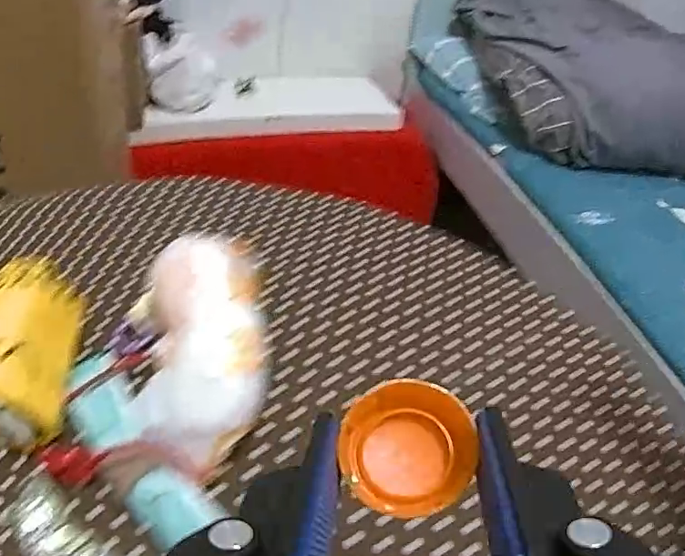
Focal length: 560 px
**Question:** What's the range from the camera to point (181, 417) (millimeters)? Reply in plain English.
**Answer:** From the lens, point (181, 417) is about 216 millimeters away.

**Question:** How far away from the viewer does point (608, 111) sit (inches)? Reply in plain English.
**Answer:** Point (608, 111) sits 42.0 inches from the camera.

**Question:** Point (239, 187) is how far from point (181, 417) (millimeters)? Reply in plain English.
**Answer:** The Euclidean distance from point (181, 417) to point (239, 187) measures 230 millimeters.

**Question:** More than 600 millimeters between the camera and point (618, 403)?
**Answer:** No.

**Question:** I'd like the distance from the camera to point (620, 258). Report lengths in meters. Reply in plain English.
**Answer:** In this image, the depth of point (620, 258) is roughly 0.888 meters.

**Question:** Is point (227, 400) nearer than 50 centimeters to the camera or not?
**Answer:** Yes.

